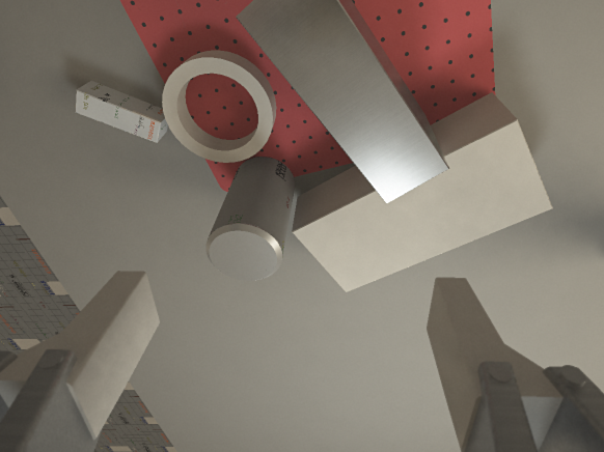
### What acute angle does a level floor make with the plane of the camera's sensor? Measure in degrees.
39

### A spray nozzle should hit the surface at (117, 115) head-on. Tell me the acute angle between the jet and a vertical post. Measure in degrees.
0

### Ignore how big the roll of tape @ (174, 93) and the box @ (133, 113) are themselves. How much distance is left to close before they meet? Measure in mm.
5

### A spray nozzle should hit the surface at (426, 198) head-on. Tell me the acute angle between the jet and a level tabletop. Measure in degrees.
90

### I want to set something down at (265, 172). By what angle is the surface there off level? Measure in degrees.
90

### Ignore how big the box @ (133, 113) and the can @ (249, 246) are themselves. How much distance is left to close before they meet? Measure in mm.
81

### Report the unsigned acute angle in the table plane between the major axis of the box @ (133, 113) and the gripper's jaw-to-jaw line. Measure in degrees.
24

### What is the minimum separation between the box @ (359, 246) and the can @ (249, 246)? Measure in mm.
7

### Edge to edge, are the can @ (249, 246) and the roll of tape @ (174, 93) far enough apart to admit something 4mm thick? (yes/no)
Yes.

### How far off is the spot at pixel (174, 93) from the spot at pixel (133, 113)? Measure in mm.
47

